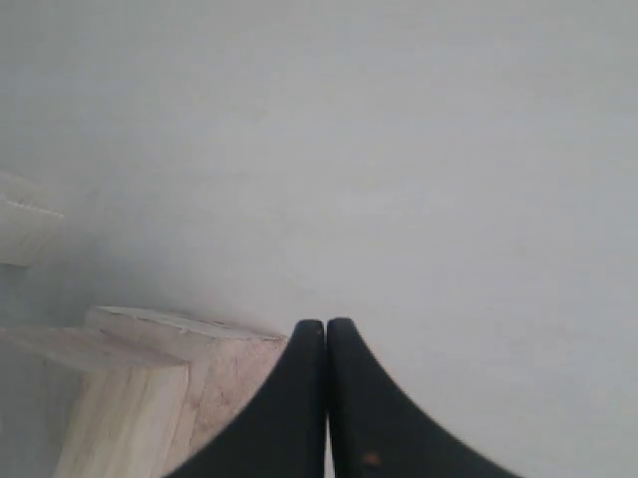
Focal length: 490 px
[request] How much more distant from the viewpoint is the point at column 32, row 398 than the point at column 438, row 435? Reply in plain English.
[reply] Relative to the point at column 438, row 435, the point at column 32, row 398 is further back by 10cm.
